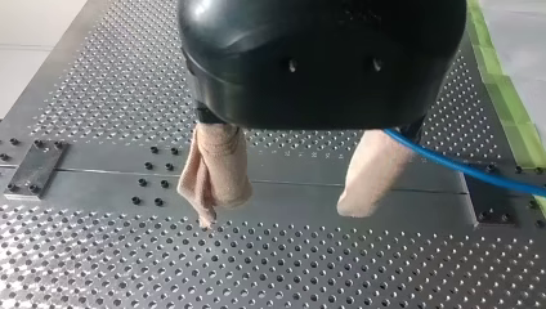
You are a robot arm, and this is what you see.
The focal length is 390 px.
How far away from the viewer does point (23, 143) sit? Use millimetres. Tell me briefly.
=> I'd estimate 585 mm.
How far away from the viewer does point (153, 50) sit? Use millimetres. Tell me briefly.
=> I'd estimate 736 mm.
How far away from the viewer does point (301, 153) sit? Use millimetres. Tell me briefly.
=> I'd estimate 580 mm.
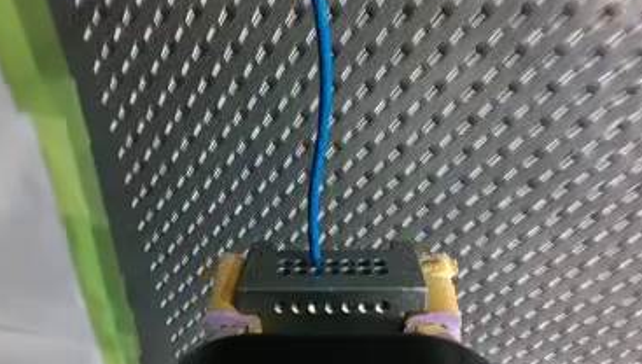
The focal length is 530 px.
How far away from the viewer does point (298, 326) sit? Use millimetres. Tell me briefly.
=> I'd estimate 115 mm.
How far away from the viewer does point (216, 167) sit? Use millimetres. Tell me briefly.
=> I'd estimate 359 mm.
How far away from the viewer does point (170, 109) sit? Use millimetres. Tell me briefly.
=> I'd estimate 343 mm.
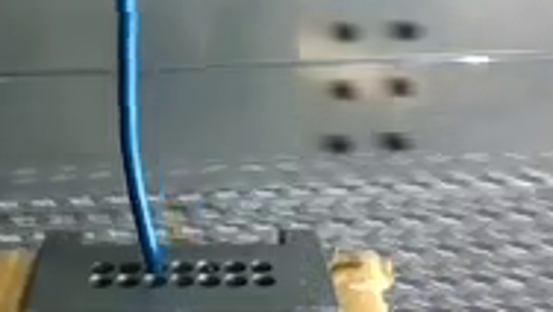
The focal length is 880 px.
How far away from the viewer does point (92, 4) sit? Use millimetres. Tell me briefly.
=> I'd estimate 436 mm.
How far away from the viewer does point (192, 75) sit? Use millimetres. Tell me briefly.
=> I'd estimate 455 mm.
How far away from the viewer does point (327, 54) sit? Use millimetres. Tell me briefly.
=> I'd estimate 461 mm.
